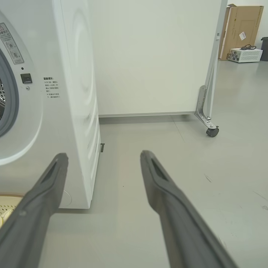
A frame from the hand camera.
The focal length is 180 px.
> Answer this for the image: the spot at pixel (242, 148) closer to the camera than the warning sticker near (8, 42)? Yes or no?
No
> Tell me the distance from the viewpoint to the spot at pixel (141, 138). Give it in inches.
40.9
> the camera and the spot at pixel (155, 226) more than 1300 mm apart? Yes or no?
No
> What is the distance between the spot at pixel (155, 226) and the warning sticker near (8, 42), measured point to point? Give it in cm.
62.7
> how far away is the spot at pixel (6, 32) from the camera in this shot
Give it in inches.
12.8
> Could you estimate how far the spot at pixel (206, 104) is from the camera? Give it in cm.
116.4
